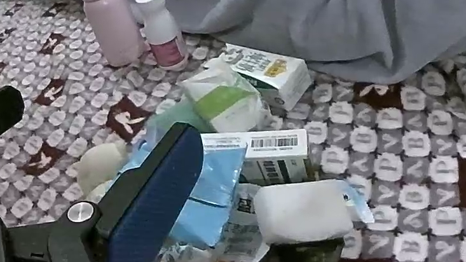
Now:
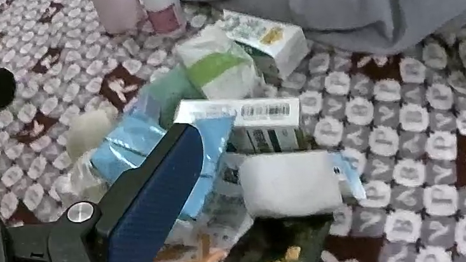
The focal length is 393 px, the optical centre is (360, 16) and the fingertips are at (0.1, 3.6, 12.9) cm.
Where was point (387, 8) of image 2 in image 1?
[386, 39]
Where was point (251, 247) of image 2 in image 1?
out of view
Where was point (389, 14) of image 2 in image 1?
[388, 45]
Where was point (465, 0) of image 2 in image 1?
[461, 29]
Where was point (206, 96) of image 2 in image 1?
[216, 129]
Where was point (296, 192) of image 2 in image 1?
[308, 218]
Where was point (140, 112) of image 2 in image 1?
[150, 145]
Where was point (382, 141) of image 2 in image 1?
[386, 167]
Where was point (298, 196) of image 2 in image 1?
[310, 222]
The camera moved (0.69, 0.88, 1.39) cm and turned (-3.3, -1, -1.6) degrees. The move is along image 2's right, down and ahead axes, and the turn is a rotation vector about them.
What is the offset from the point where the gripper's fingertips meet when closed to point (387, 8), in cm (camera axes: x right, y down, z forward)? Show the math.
Match in image 1: (386, 39)
Lens distortion: small
With the camera's turn undone = (386, 39) rotated by (3.3, 1, 1.6) degrees = (393, 17)
Disparity in y = 17 − 8 = 9 px, too small to triangulate
Depth ≈ 38.5 cm
Right of the camera = (x − centre x) × depth / focal length = (387 − 360) × 38.5 / 393 = 2.6 cm
Down from the camera = (y − centre y) × depth / focal length = (8 − 16) × 38.5 / 393 = -0.8 cm
Offset = (right, down, depth) − fingertips = (2.6, -0.8, 38.5) − (0.1, 3.6, 12.9) = (2.5, -4.4, 25.6) cm
Is that point where the fingertips would close? no
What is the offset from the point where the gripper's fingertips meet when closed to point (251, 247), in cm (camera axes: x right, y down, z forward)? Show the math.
Match in image 1: out of view, so can't triangulate
Depth ≈ 23.3 cm
Right of the camera ≈ -7.6 cm
Down from the camera ≈ 16.2 cm
Offset = (right, down, depth) − fingertips = (-7.6, 16.2, 23.3) − (0.1, 3.6, 12.9) = (-7.7, 12.6, 10.4) cm
Is that point where the fingertips would close? no
